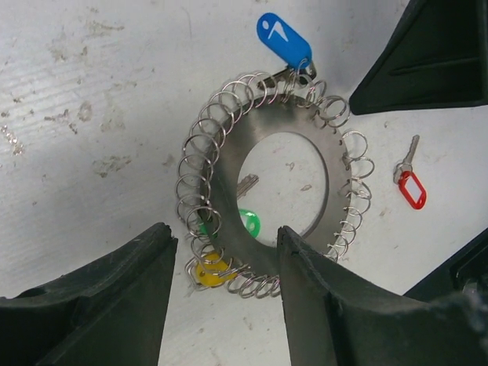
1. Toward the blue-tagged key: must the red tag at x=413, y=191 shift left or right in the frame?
Left.
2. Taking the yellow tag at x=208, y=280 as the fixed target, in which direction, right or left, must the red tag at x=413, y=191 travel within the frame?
Left.
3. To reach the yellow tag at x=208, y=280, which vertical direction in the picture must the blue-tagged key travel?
Down.
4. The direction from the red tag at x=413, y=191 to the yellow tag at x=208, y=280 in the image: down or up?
Down.
